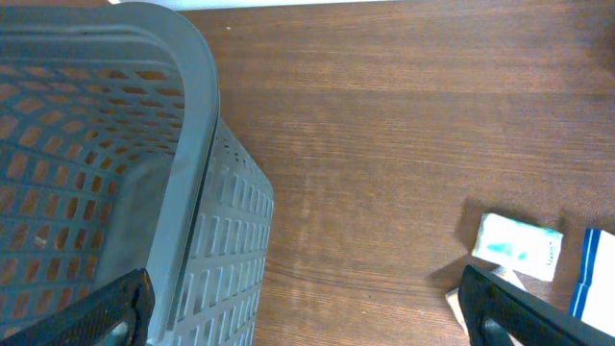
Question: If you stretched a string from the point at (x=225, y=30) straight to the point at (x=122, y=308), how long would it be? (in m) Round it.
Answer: 0.53 meters.

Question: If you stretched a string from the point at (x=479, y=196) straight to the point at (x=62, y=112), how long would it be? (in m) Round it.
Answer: 0.47 meters.

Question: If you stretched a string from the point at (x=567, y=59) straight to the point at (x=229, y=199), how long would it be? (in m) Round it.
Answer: 0.46 meters.

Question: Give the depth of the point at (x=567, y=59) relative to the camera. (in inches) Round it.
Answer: 16 inches.

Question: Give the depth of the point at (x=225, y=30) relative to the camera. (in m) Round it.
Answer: 0.52 meters.

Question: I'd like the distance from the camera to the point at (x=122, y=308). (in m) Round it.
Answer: 0.08 meters.

